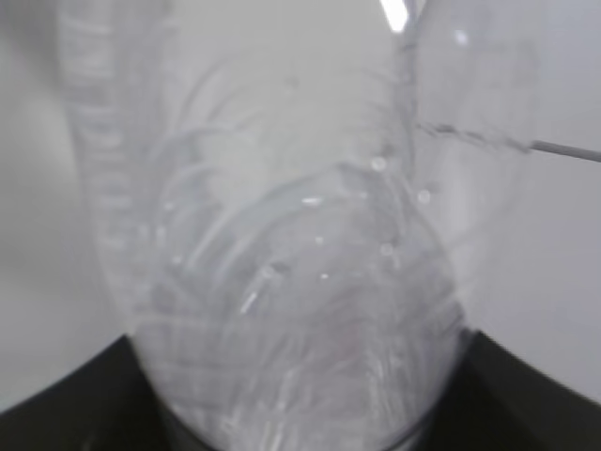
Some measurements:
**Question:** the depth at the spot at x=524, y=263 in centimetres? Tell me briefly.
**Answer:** Maybe 31.6 cm.

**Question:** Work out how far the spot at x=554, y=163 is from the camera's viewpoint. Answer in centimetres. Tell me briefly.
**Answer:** Estimated at 33.2 cm.

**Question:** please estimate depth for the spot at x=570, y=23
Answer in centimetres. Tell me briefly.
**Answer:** I'd say 33.3 cm.

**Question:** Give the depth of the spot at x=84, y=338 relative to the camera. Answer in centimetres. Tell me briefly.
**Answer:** Around 22.4 cm.

